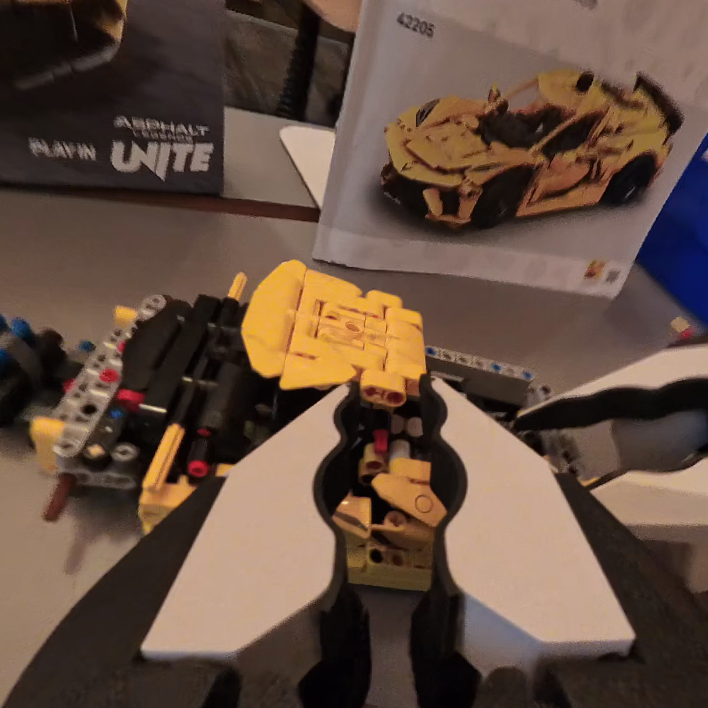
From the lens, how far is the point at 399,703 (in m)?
0.14

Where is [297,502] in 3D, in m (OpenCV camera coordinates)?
(-0.010, 0.029, 0.086)

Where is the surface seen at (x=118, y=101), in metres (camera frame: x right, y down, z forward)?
(-0.122, -0.130, 0.291)

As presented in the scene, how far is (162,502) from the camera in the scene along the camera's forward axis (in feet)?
0.45

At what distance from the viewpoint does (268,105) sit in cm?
243.0

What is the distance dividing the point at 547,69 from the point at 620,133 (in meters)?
0.09

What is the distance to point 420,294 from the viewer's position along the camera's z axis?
0.33m

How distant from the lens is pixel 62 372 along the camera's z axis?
0.622ft

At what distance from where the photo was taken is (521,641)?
5.7 cm

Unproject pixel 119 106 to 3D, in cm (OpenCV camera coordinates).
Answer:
(-12.3, -12.8, 29.3)

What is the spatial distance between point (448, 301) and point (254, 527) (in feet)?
0.89

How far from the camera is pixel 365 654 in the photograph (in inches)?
5.79

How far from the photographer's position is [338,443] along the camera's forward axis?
0.10m

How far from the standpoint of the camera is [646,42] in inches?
11.29
